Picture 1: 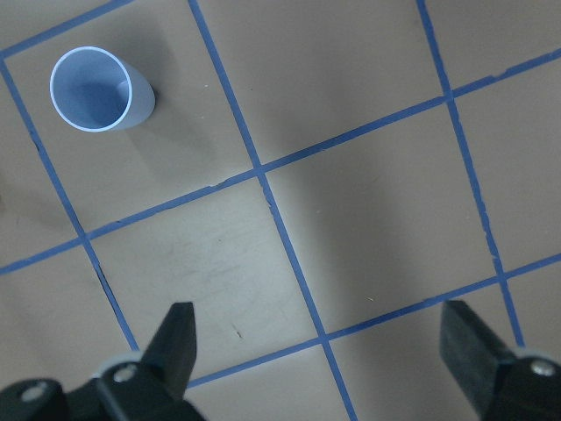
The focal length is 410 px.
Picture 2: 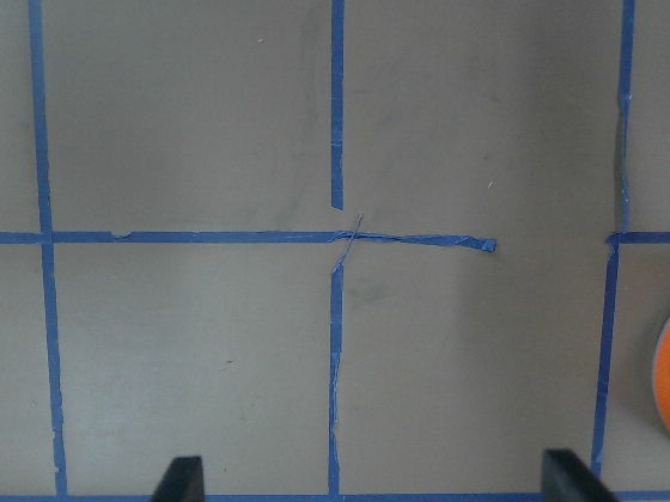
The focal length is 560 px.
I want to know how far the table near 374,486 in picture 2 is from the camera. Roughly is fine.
It's about 49 centimeters away.
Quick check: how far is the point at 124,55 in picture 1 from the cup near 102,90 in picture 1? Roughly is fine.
Just about 5 centimeters.
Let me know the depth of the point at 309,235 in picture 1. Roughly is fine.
Somewhere near 51 centimeters.
